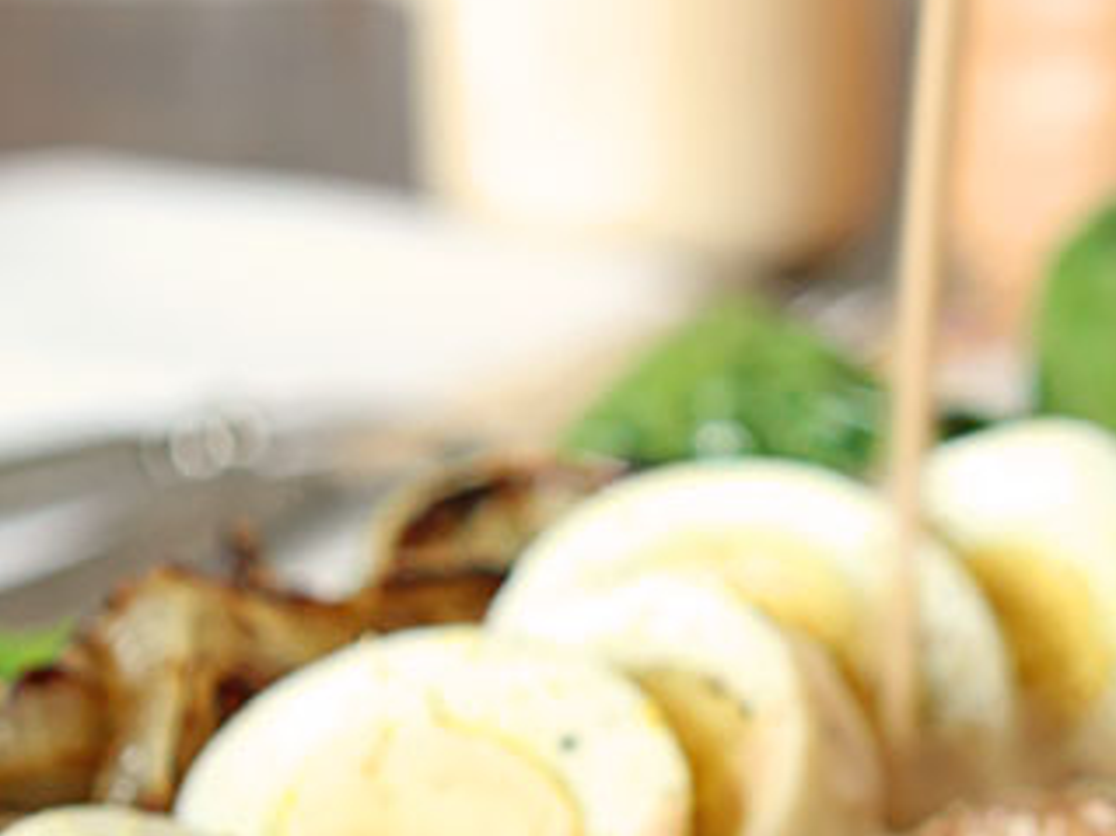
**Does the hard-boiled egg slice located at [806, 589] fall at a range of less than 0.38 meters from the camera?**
no

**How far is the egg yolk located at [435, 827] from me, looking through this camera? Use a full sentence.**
The camera is separated from the egg yolk located at [435, 827] by 0.454 meters.

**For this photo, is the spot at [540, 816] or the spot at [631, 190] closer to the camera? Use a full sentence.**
Between the spot at [540, 816] and the spot at [631, 190], the one that comes first in depth is the spot at [540, 816].

